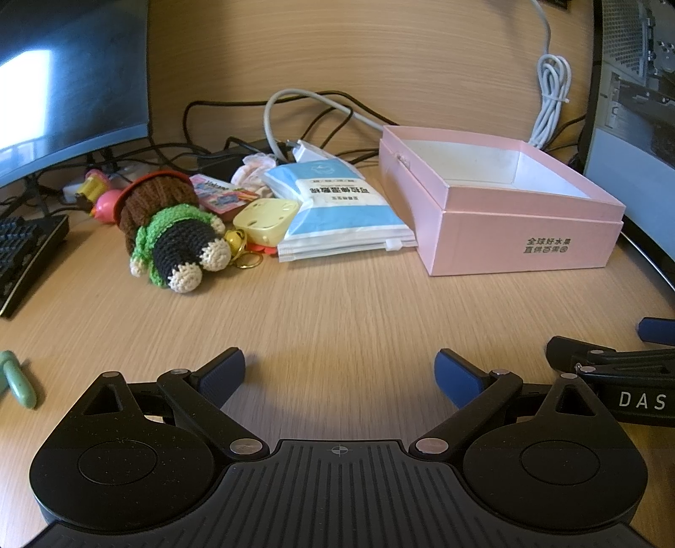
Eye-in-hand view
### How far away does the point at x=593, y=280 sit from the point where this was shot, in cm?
20.9 cm

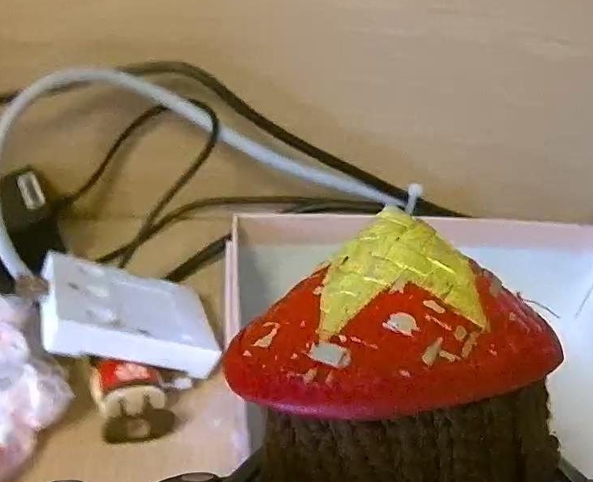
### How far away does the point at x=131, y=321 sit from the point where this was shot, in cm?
23.9 cm

